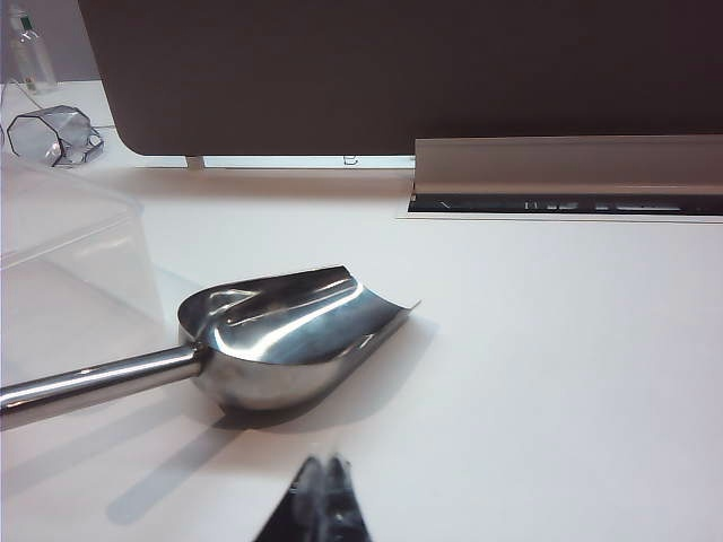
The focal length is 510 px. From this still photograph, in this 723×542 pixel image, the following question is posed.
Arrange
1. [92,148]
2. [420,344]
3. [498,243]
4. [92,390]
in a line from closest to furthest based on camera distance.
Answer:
[92,390], [420,344], [498,243], [92,148]

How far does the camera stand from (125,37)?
24.96 inches

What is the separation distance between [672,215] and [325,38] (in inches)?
16.69

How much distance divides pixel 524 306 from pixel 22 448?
35.4 centimetres

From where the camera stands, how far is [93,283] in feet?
1.202

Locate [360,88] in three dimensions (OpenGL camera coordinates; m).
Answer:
(-0.008, 0.215, -0.613)

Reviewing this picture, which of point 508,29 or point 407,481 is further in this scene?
point 508,29

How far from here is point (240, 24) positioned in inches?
23.58

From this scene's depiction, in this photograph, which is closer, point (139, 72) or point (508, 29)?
point (508, 29)

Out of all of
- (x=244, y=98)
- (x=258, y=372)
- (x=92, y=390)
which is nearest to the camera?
(x=92, y=390)

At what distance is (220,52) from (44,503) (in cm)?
52.0

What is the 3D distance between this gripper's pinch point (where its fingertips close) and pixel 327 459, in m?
0.205

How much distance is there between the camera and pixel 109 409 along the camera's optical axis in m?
0.331

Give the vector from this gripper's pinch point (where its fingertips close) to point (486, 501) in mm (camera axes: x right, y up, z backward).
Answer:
(69, -80, -164)

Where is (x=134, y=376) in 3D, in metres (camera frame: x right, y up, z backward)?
(-0.120, -0.055, -0.265)

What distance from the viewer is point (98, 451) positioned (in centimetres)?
30.1

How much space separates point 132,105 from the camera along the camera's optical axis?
682mm

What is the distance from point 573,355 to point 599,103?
0.348m

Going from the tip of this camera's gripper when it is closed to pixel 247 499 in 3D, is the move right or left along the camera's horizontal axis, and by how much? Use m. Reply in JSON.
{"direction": "left", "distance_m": 0.053}

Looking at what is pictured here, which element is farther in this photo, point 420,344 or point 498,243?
point 498,243

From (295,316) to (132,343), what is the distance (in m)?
0.127

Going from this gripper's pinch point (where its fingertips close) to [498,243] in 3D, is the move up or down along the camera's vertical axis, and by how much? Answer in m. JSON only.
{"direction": "up", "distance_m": 0.063}

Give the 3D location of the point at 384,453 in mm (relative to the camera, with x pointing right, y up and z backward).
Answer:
(9, -103, -289)

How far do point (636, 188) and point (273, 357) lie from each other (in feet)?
1.579

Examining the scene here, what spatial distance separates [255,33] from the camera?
60.1 cm

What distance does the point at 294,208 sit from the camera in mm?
605

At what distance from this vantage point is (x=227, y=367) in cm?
28.8
